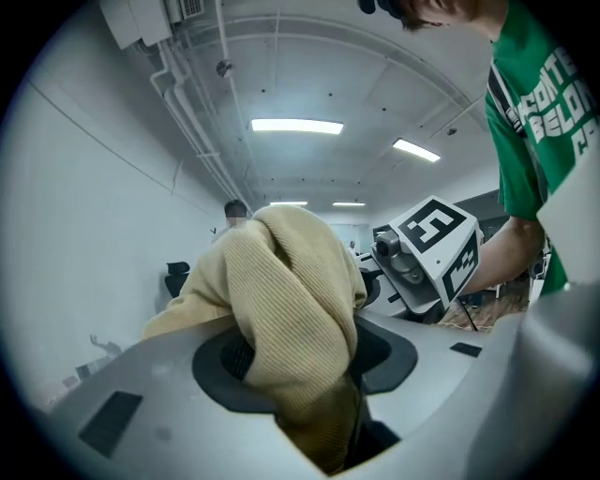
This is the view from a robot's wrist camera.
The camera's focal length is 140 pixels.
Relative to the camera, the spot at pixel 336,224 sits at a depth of 5.90 m.
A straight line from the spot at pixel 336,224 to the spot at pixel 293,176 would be 2.66 m long.
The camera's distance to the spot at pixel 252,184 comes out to 4.47 m.
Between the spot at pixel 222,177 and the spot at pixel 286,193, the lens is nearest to the spot at pixel 222,177.
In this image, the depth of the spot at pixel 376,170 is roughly 3.94 m.
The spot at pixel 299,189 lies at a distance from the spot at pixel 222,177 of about 3.08 m.
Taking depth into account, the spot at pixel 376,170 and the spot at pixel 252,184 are 4.08 m apart.
